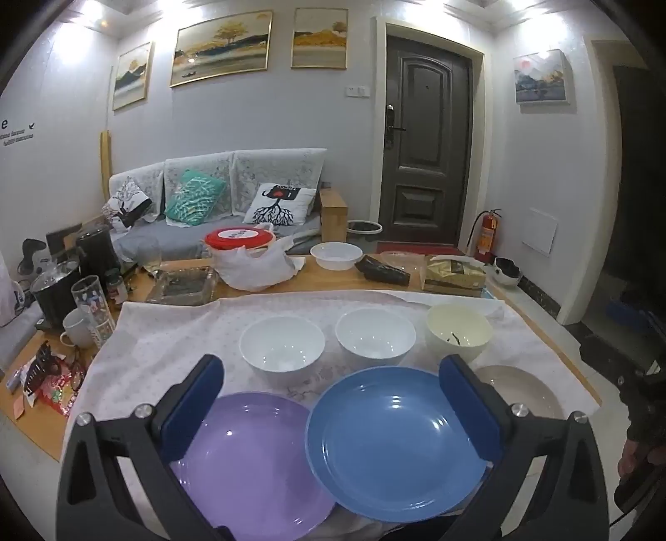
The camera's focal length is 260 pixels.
### which of the spot at pixel (254, 81) and the spot at pixel (456, 219) does the camera see from farther away
The spot at pixel (456, 219)

### which of the spot at pixel (269, 463) and the spot at pixel (234, 150) does the camera see from farther away
The spot at pixel (234, 150)

### which of the spot at pixel (472, 361) and the spot at pixel (290, 473) does the camera see from farther away
The spot at pixel (472, 361)

### What depth does the camera see the spot at pixel (544, 292) at? Report lengths in meters.
Approx. 1.36 m

### Based on this photo, what's the distance between the spot at pixel (254, 81) and the spot at pixel (269, 463)? Report lengths in meters.
Approx. 2.07 m

